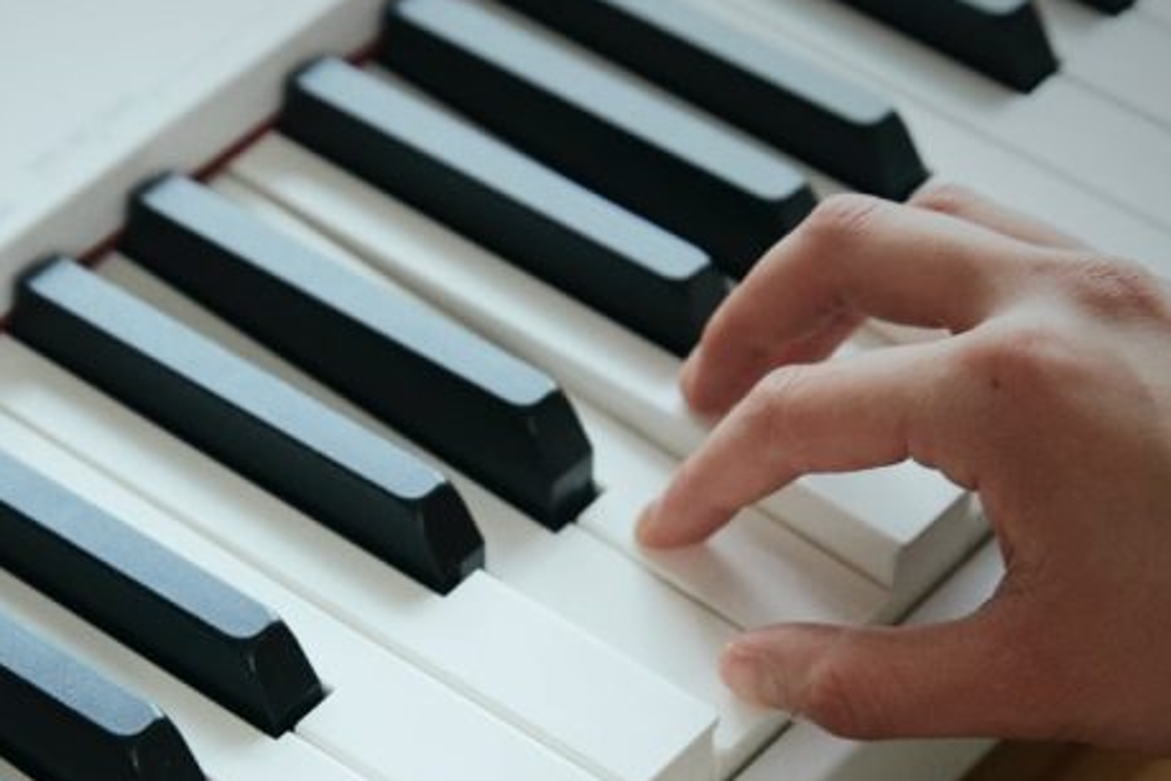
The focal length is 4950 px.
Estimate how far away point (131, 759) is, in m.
0.784
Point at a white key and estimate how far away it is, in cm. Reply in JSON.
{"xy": [611, 366], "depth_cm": 86.7}
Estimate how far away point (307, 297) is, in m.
0.861
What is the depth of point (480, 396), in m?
0.841
